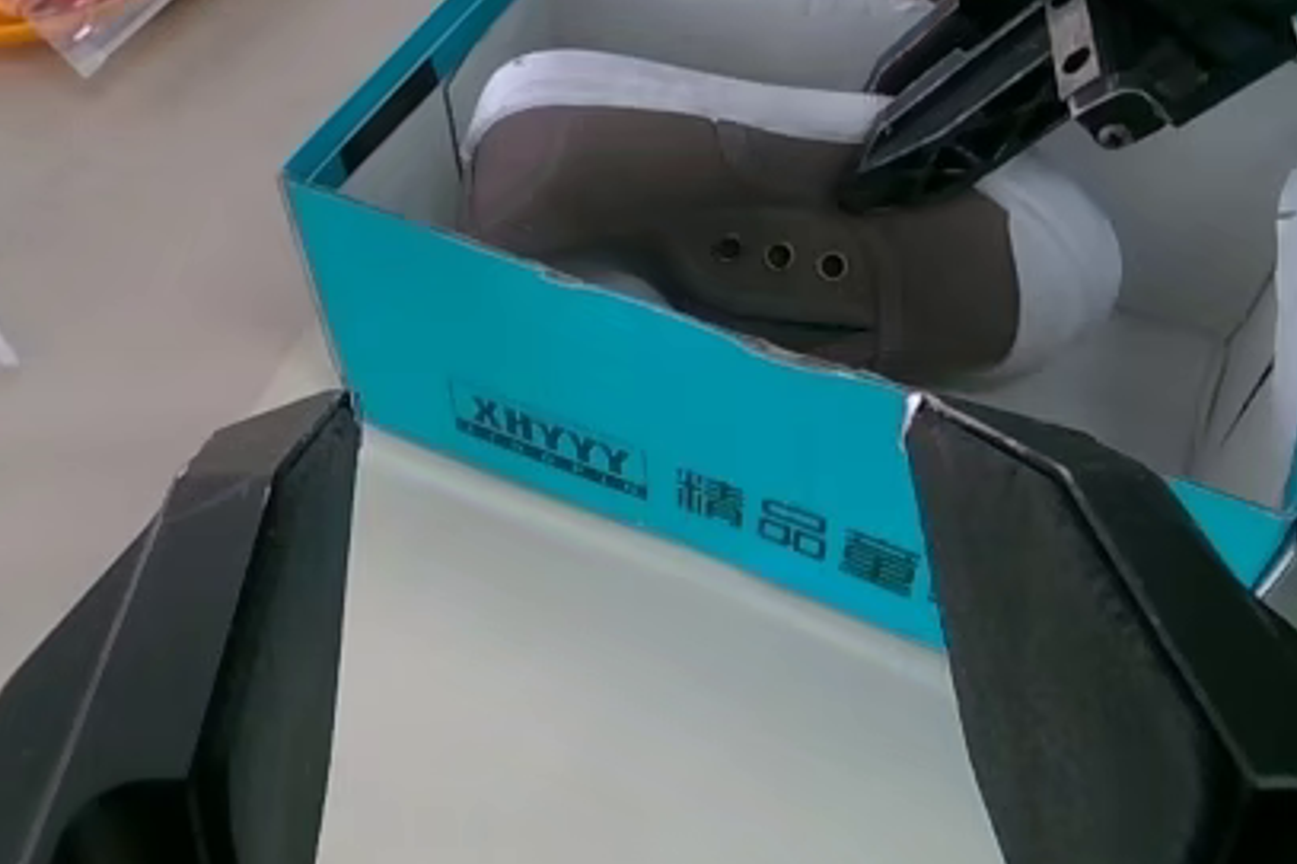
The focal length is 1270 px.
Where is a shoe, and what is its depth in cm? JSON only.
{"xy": [648, 180], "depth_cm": 26.6}
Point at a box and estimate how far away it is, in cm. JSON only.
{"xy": [693, 435], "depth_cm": 24.8}
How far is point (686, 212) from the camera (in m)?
0.268
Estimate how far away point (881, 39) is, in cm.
29.4
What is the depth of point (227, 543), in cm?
7.2
